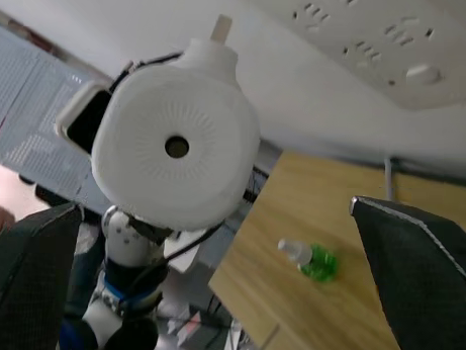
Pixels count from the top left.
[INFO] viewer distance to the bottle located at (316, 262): 55 centimetres
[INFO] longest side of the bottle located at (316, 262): 9 centimetres
